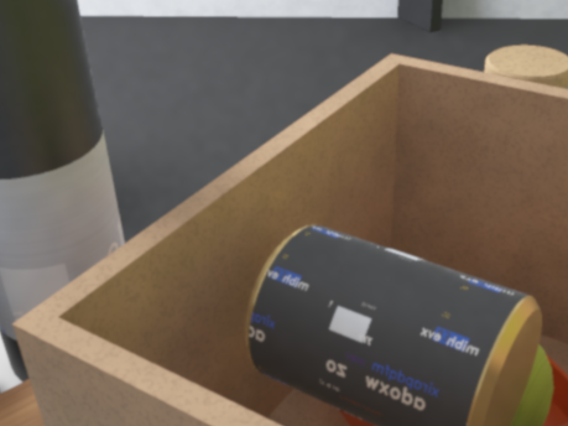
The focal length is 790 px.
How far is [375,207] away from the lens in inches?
20.25

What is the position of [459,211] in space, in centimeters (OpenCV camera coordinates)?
(11.4, -0.1, 50.9)

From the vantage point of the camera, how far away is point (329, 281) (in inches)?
12.79

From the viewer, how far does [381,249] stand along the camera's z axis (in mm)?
342

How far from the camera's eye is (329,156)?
44.1 cm

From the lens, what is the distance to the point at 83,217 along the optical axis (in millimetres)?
444

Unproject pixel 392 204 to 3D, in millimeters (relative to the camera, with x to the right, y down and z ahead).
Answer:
(74, -5, 538)

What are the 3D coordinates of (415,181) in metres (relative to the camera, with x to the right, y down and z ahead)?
(0.086, -0.021, 0.518)

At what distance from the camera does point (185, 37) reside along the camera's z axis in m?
2.807

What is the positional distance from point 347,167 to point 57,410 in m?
0.226

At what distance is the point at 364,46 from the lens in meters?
2.672

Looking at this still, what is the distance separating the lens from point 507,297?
1.010 ft

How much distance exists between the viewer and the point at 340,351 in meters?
0.315
